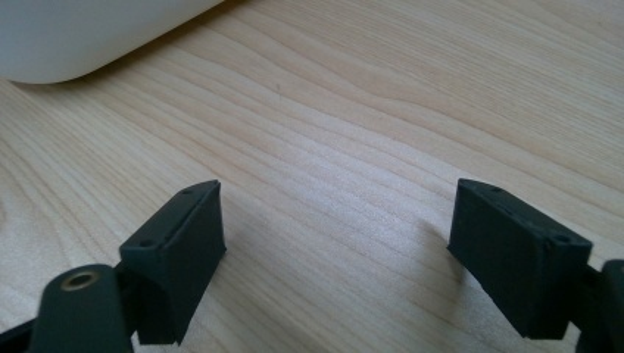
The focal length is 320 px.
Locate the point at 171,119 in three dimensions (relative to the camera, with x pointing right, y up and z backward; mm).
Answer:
(-57, 23, -130)

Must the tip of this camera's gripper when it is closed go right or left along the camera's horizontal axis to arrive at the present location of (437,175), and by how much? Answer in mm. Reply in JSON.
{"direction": "right", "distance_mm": 39}

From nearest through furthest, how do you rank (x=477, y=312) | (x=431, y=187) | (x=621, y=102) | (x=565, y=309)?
(x=565, y=309)
(x=477, y=312)
(x=431, y=187)
(x=621, y=102)

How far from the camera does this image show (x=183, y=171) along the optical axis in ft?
0.39

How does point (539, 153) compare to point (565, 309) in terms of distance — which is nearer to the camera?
point (565, 309)

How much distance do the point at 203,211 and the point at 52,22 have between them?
0.308ft

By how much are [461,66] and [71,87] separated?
0.17 m

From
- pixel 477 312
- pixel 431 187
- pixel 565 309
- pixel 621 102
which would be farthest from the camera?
pixel 621 102

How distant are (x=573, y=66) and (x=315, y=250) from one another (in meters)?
0.15

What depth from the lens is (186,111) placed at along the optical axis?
5.22 inches

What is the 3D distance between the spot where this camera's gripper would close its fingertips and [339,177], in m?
0.009

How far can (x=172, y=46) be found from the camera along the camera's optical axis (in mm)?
152

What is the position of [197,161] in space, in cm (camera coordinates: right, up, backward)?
(-4.3, 0.6, -12.1)

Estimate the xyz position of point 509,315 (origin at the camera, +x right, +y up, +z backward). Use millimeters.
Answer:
(42, -30, -68)

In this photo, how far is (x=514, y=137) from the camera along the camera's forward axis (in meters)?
0.13

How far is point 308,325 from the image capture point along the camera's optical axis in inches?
3.69

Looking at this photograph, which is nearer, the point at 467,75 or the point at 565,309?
the point at 565,309

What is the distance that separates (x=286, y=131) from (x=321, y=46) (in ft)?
0.18

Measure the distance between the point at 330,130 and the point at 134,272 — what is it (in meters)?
0.09

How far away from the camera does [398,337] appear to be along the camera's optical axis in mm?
93

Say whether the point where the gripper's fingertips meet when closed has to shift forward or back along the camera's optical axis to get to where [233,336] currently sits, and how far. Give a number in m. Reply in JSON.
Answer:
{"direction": "back", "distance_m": 0.020}

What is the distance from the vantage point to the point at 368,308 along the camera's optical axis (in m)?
0.10

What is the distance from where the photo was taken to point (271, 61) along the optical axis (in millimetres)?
148

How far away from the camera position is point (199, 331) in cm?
9.2

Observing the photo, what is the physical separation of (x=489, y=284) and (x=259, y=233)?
68mm

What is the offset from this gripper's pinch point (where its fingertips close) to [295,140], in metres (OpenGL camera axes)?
(-0.015, 0.021, -0.014)

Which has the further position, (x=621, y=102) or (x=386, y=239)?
(x=621, y=102)
